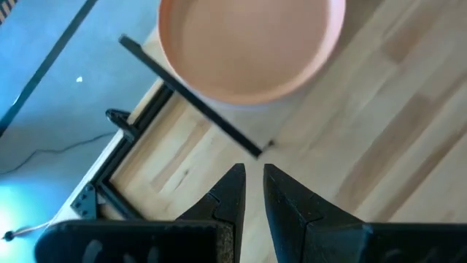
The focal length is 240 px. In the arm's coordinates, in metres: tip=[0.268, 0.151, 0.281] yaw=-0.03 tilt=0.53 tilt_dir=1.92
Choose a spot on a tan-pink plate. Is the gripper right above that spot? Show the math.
Tan-pink plate: at (246, 47)
Going straight down, the gripper lands at: (279, 168)
Gap right in the image ≈ -0.025 m
Gap up in the image ≈ 0.130 m
Image right, in the arm's axes = (cos(yaw), sin(yaw)) = (cos(-0.03), sin(-0.03)) = (1.000, -0.030)
Image up, in the arm's axes = (-sin(yaw), cos(yaw)) = (0.030, 1.000)
Move = gap right * image right + gap up * image up = -0.025 * (1.000, -0.030) + 0.130 * (0.030, 1.000) = (-0.021, 0.131) m
New position = tip + move = (0.268, 0.151) + (-0.021, 0.131) = (0.247, 0.282) m
Distance to move = sqrt((-0.021)^2 + 0.131^2) = 0.133 m
Lined up (within 0.02 m)? 0.133 >= 0.02, so no
